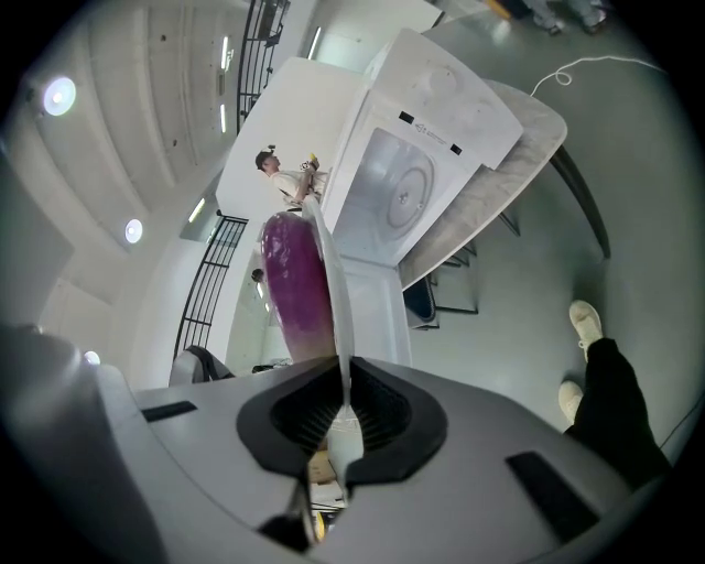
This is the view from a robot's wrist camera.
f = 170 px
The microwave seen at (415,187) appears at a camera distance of 37.5 centimeters.
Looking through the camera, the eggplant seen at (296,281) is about 10.5 centimeters away.
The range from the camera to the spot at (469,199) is 26.8 centimeters.
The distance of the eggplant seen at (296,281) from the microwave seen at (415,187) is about 40.7 centimeters.
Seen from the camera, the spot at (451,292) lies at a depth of 107.4 centimeters.
